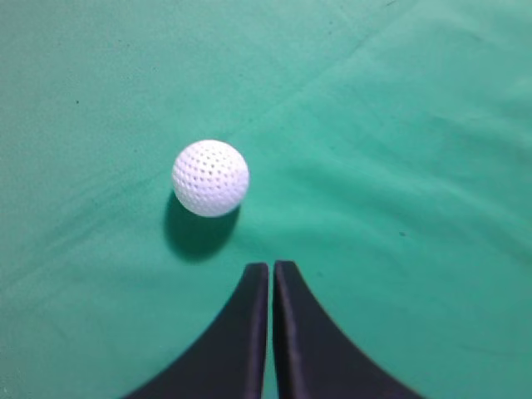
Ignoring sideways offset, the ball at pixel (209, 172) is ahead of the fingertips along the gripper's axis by 8.8 cm.
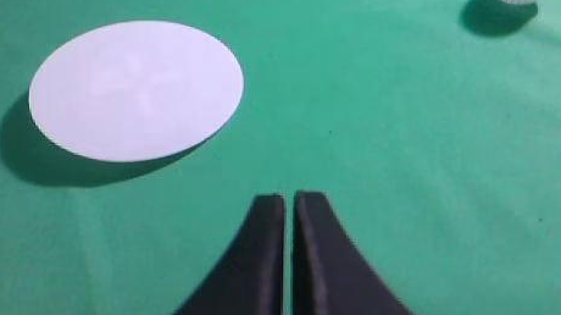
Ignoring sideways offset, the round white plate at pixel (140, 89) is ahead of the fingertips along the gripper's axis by 21.8 cm.
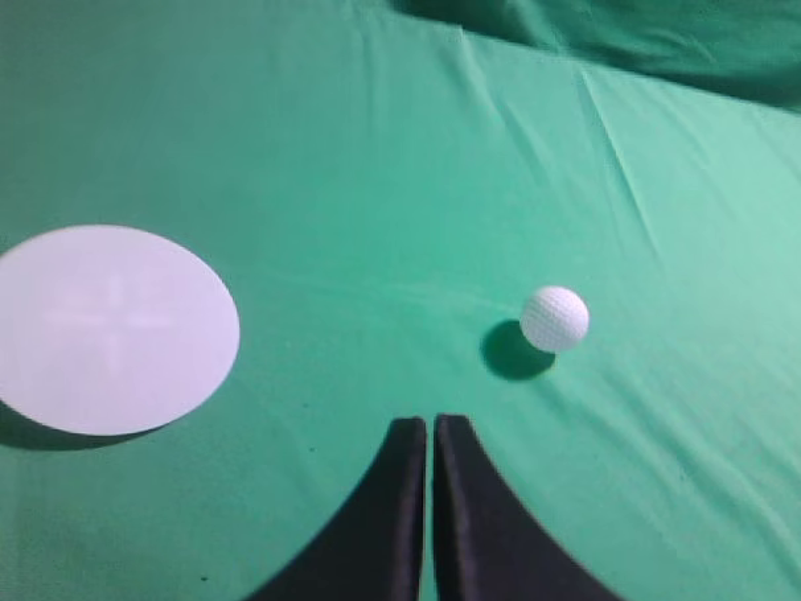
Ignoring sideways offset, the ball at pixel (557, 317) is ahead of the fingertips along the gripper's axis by 24.6 cm.
